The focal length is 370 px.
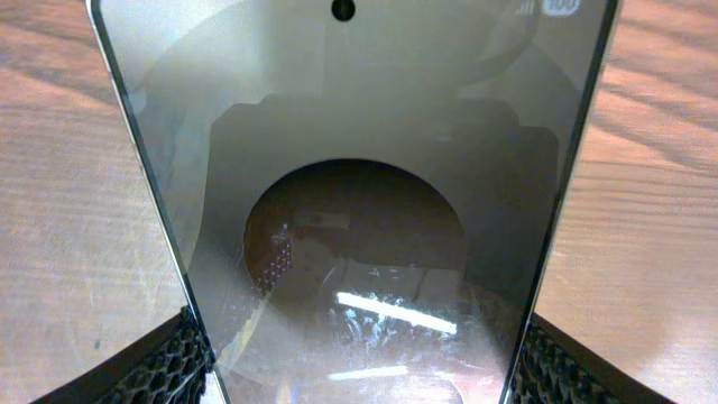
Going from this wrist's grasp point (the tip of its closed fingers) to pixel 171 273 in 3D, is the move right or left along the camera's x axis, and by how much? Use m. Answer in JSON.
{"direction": "left", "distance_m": 0.088}

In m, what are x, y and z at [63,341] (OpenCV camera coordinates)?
(-0.144, 0.067, 0.174)

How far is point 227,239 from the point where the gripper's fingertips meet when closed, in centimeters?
4.1

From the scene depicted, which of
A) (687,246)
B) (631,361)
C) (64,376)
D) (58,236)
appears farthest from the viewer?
(631,361)

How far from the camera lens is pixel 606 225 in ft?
0.633

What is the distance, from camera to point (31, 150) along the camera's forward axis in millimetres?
145

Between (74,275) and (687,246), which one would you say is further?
(687,246)

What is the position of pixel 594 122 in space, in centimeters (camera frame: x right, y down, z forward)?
(11.1, -3.8, 17.2)

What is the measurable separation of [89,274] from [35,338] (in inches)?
1.76

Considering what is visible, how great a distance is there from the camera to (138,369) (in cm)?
6.7

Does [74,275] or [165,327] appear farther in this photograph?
[74,275]

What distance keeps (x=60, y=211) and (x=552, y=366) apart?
0.189 metres

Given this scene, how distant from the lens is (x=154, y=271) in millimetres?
169

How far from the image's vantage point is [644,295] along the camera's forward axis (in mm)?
213

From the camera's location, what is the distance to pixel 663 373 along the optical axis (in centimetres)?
23.8

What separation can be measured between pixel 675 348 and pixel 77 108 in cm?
35.2

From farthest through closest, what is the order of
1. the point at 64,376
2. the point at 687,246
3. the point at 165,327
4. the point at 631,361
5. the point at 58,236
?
the point at 631,361 > the point at 687,246 > the point at 64,376 > the point at 58,236 > the point at 165,327

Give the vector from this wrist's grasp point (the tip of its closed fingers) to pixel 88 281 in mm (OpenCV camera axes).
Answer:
(-125, 2, 71)

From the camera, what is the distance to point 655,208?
0.194m

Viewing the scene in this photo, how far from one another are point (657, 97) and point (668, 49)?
0.068 ft

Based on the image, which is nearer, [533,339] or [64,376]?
[533,339]

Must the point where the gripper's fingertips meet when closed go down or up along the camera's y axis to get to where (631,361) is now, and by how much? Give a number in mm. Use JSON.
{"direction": "down", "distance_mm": 68}

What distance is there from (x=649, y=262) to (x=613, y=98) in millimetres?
101

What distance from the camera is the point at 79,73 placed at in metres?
0.138

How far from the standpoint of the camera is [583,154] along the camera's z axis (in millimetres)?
177

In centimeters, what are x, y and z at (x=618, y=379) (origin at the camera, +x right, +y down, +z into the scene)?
(4.5, 3.1, 6.3)

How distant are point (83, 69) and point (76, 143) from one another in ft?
0.097
